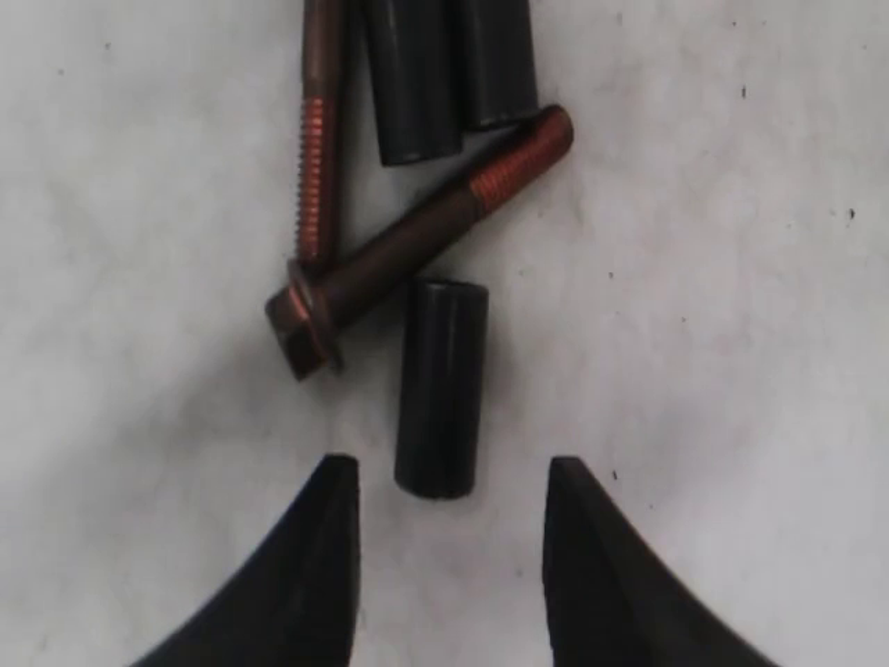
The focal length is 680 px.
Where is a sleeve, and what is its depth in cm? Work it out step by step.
Position in the image: (442, 382)
Opposite edges: (433, 499), (449, 280)
Size in the image = √((449 − 433)² + (499 − 280)²) = 220 px
Real size ≈ 4.1 cm
Distance from the camera = focal length × real size ÷ size in the image = 680 × 4.1 ÷ 220 = 12.7 cm
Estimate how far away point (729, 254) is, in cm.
14.8
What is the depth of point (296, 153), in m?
0.12
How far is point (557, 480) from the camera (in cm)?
10.8
